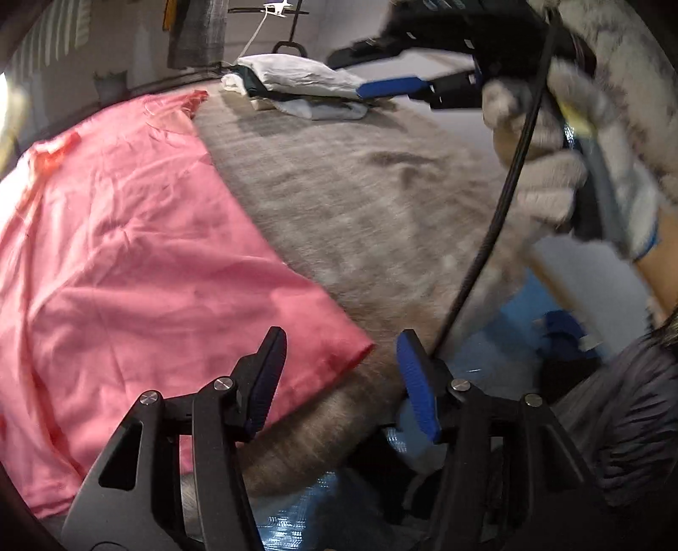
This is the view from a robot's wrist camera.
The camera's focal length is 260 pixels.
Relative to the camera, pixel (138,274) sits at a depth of 0.126 m.
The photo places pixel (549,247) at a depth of 0.796 m.
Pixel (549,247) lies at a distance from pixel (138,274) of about 1.173 m.
